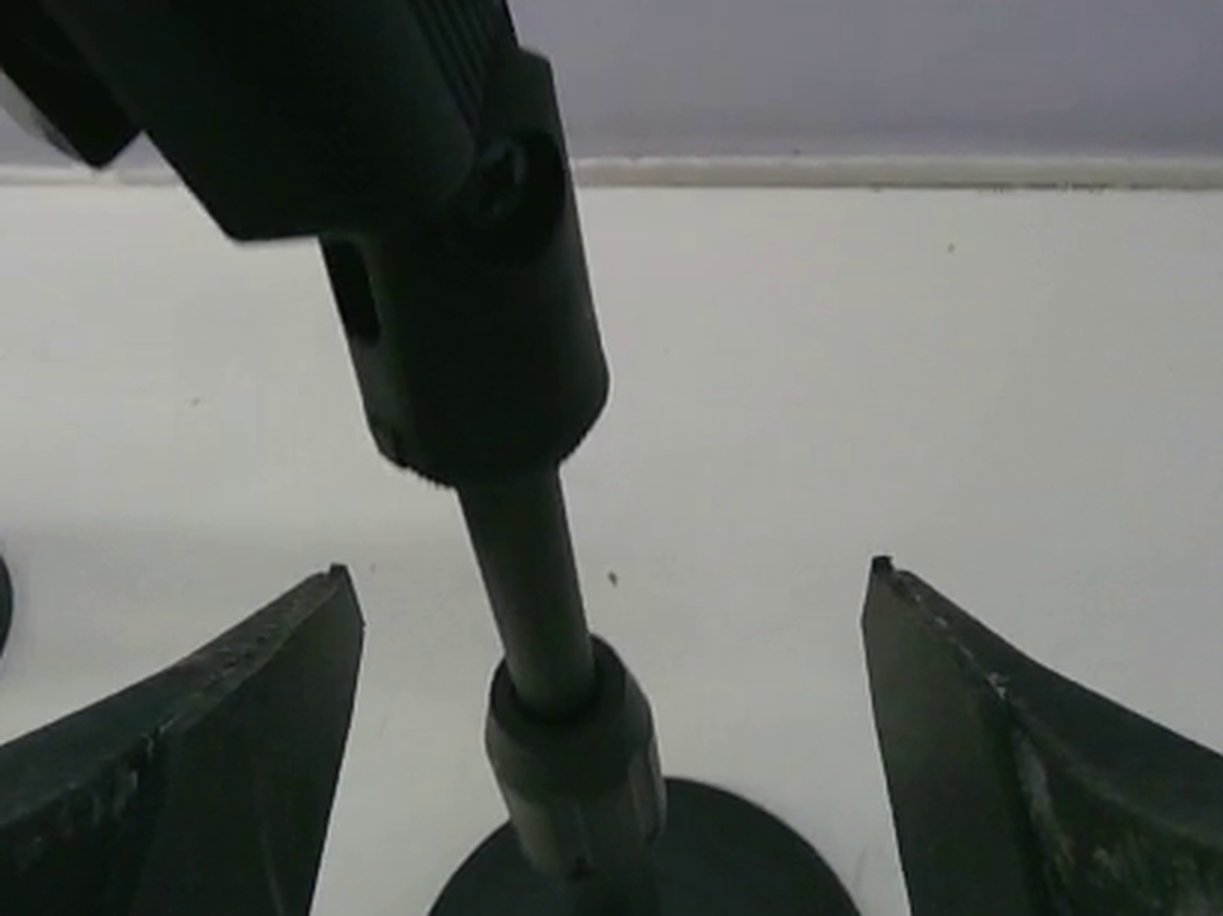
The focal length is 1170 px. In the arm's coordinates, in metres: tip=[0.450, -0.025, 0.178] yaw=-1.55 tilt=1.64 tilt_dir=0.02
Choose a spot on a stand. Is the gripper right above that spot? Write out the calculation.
Stand: pixel (569, 756)
Going straight down, the gripper lands at: (609, 603)
Error right in the image ~ -0.007 m
Error up in the image ~ -0.011 m
Image right, in the arm's axes = (cos(yaw), sin(yaw)) = (cos(-1.55), sin(-1.55)) = (0.021, -1.000)
Image up, in the arm's axes = (-sin(yaw), cos(yaw)) = (1.000, 0.021)
Move = error right * image right + error up * image up = -0.007 * (0.021, -1.000) + (-0.011) * (1.000, 0.021) = (-0.011, 0.007) m
New position = tip + move = (0.450, -0.025) + (-0.011, 0.007) = (0.439, -0.018) m
Distance to move = sqrt((-0.011)**2 + 0.007**2) = 0.013 m
Lined up (within 0.02 m)? 0.013 < 0.02, so yes
